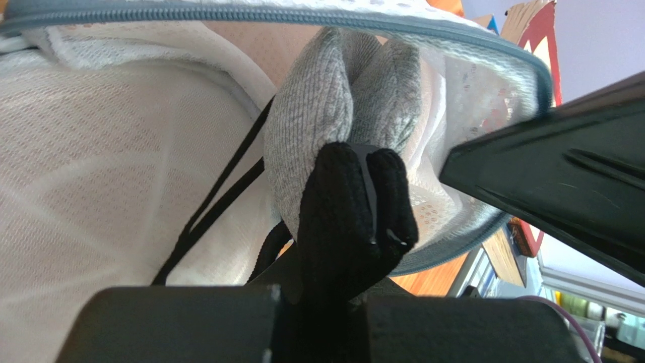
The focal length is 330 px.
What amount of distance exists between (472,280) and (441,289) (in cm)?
8.0

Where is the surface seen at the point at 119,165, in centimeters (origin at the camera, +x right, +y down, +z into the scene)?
(-9.9, -0.9, 15.5)

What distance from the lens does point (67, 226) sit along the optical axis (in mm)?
144

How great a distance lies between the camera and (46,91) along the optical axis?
5.22 inches

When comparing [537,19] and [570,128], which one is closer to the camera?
[570,128]

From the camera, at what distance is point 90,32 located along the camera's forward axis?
0.427 feet

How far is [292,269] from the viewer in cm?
8.7

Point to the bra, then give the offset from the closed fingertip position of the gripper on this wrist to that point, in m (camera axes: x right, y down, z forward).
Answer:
(322, 128), offset (-0.001, -0.034, -0.059)

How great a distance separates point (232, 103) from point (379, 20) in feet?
0.402

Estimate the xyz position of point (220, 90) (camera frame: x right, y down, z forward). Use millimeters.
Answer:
(-59, -53, 182)

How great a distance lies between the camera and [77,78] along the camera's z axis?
5.43 inches

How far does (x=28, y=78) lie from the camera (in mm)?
128

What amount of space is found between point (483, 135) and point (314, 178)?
6.2 cm

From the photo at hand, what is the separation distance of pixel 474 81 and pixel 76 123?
0.528 feet

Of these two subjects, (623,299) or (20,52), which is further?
(623,299)

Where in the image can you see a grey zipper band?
(227, 13)

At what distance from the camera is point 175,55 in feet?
0.522

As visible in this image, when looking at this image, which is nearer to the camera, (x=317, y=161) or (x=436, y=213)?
(x=317, y=161)

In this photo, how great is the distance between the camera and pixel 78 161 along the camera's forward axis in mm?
144
